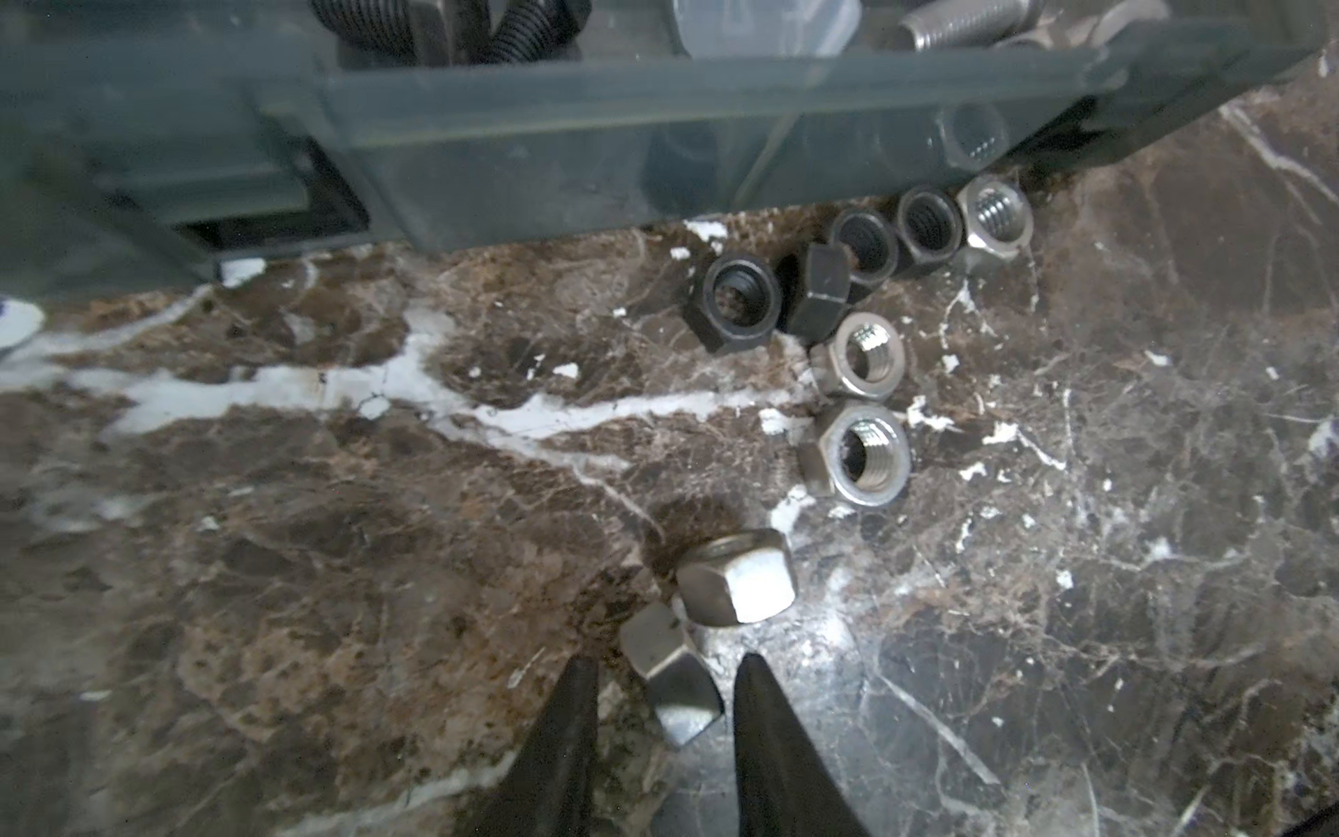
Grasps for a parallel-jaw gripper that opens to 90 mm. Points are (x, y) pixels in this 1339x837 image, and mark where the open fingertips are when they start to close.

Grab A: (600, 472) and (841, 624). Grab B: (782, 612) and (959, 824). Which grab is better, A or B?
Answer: A

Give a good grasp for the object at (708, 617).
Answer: [[629, 532], [758, 666]]

